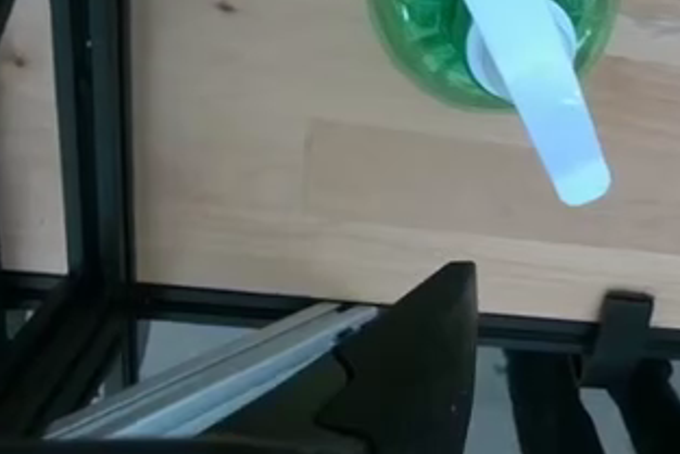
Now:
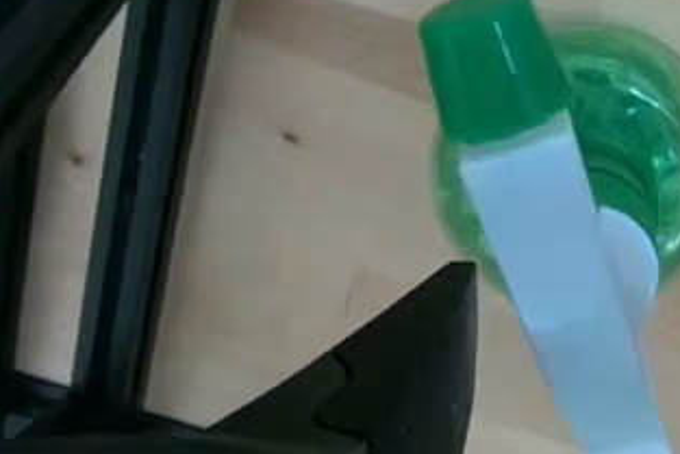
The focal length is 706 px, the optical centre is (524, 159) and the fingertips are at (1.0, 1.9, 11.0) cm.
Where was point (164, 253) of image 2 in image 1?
[127, 135]
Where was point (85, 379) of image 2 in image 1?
[81, 264]
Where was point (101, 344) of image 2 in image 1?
[89, 230]
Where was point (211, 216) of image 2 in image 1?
[164, 95]
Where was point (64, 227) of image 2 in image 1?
[17, 127]
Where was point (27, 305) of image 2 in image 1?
out of view
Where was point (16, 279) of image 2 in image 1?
out of view
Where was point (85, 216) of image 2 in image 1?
[42, 113]
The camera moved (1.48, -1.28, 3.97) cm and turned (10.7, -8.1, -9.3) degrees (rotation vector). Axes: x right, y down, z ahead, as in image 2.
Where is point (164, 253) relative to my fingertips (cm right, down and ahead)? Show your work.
Match in image 1: (127, 135)
Lens distortion: small
Corrected for the turn = (127, 135) rotated by (-10.7, 8.1, 9.3) degrees = (246, 212)
Parallax in x = 246 − 164 = 82 px
Pixels from centre = 246 − 524 = -278 px
Depth = (focal length × move right − pixels from centre × move ahead) / parallax = (706 × 1.48 − (-278) × 3.97) / 82 = (1044.88 − (-1103.66)) / 82 = 2148.54 / 82 = 26.2 cm
Right of the camera = (x − centre x) × depth / focal length = (164 − 524) × 26.2 / 706 = -13.4 cm
Down from the camera = (y − centre y) × depth / focal length = (253 − 159) × 26.2 / 706 = 3.5 cm
Offset = (right, down, depth) − fingertips = (-13.4, 3.5, 26.2) − (1.0, 1.9, 11.0) = (-14.4, 1.6, 15.2) cm
Between the fingers? no
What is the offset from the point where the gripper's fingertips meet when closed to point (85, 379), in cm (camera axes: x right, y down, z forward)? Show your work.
Match in image 1: (81, 264)
Lens distortion: small
Corrected for the turn = (81, 264) rotated by (-10.7, 8.1, 9.3) degrees = (176, 326)
Parallax in x = 176 − 85 = 91 px
Pixels from centre = 176 − 524 = -348 px
Depth = (focal length × move right − pixels from centre × move ahead) / parallax = (706 × 1.48 − (-348) × 3.97) / 91 = (1044.88 − (-1381.56)) / 91 = 2426.44 / 91 = 26.7 cm
Right of the camera ≈ -16.8 cm
Down from the camera ≈ 8.4 cm
Offset = (right, down, depth) − fingertips = (-16.8, 8.4, 26.7) − (1.0, 1.9, 11.0) = (-17.8, 6.5, 15.7) cm
Between the fingers? no
